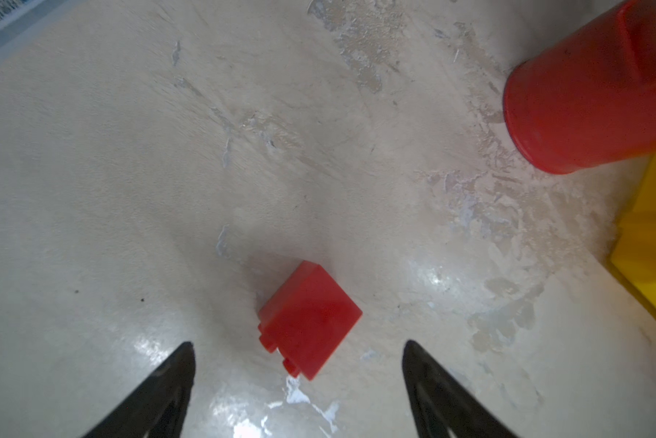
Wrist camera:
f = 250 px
Question: Which direction, as seen by the camera, would carry the small red brick located at column 309, row 319 toward the red cup rather than away from it: right or left?
[1] right
[2] left
Answer: [1] right

Question: Suppose the small red brick located at column 309, row 319 is moved to where the red cup now sits. Which way does it go in the image, right or left?
[1] left
[2] right
Answer: [2] right

Question: Suppose a haze effect is added that grows stronger toward the bottom of the picture; which of the small red brick located at column 309, row 319 or the red cup looks hazier?
[1] the small red brick
[2] the red cup
Answer: [1] the small red brick

